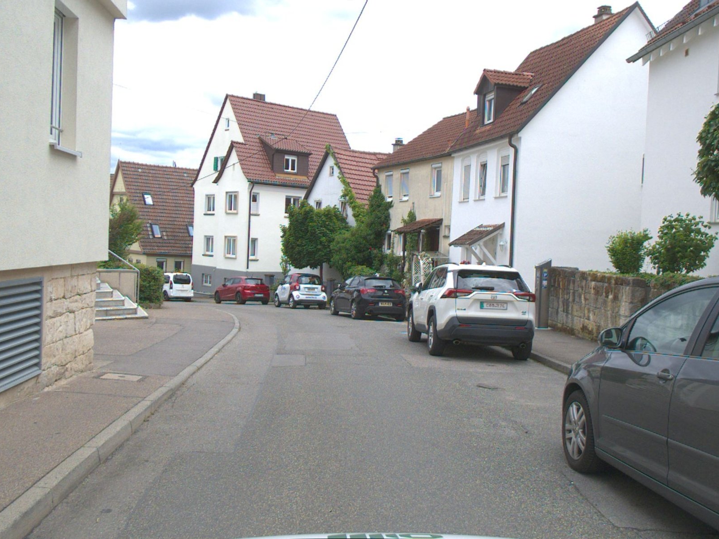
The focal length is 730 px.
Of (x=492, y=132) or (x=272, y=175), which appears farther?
(x=272, y=175)

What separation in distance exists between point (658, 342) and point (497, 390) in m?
4.58

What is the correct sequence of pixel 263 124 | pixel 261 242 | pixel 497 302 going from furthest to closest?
pixel 263 124
pixel 261 242
pixel 497 302

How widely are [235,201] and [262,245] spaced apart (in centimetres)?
348

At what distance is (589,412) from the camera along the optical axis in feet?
19.3

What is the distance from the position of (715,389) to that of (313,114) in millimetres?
53044

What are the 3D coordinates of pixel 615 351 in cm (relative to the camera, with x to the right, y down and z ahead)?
(189, 58, 541)

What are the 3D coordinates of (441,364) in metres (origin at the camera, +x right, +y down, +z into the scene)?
(1.36, 1.49, 12.04)

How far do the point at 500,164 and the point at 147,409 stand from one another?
20.0 meters

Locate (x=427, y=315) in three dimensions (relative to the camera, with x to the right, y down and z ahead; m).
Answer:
(1.33, 0.86, 14.37)

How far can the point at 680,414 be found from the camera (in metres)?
4.42

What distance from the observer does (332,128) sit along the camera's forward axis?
55.8 m

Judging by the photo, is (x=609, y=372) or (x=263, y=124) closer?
(x=609, y=372)

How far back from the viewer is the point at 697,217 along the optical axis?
620 inches

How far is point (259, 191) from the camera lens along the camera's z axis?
47646 mm

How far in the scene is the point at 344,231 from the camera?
125ft

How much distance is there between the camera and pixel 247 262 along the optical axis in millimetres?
47356

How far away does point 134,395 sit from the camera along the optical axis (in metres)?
7.76

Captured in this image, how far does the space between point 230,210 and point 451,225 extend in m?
23.1

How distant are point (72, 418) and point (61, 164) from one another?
261 cm

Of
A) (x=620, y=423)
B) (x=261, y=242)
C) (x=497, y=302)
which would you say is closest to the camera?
(x=620, y=423)

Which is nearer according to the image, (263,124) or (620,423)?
(620,423)

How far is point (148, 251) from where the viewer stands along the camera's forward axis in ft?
181
